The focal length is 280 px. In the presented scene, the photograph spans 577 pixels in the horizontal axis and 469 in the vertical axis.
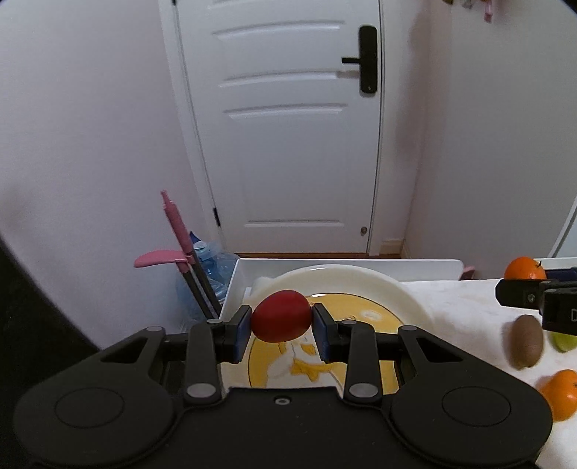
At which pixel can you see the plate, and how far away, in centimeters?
(364, 277), 28.3 centimeters

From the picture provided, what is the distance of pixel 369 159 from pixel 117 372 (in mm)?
1173

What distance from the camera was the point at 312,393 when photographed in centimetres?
5.9

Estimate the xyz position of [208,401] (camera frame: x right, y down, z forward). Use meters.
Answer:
(-0.019, 0.039, 0.054)

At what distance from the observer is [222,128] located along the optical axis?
1066mm

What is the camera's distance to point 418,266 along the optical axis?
0.290 meters

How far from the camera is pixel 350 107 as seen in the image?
0.976 meters

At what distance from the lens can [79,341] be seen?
12.32 inches

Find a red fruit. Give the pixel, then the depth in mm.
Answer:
[281,316], 131 mm

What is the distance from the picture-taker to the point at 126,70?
2.092 ft

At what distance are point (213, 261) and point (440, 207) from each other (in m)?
0.821

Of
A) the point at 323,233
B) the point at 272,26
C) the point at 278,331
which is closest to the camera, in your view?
the point at 278,331

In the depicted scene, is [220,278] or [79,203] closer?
[79,203]

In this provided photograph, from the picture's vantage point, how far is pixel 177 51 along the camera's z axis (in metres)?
0.842

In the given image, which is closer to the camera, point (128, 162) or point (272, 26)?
point (128, 162)

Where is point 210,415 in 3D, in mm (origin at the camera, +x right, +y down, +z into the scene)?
(-17, 40, 49)

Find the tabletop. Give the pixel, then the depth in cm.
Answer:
(460, 307), 27.0 cm

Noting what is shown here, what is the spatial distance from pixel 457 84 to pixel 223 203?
1.115m

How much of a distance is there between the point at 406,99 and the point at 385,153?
0.848 ft

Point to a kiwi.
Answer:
(527, 342)

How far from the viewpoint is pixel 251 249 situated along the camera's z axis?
58.11 inches
